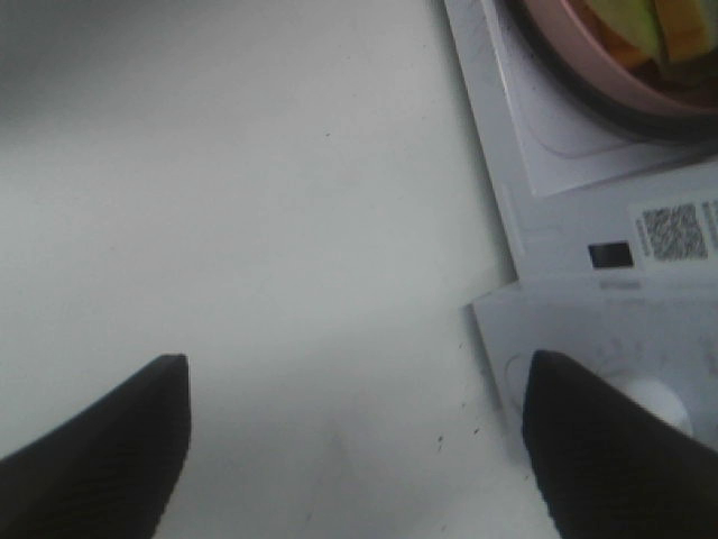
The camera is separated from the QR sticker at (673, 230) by 19 cm.
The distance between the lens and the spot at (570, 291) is 24 cm.
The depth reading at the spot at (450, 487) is 31 cm.
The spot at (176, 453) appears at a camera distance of 11 cm.
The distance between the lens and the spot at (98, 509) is 8 cm.
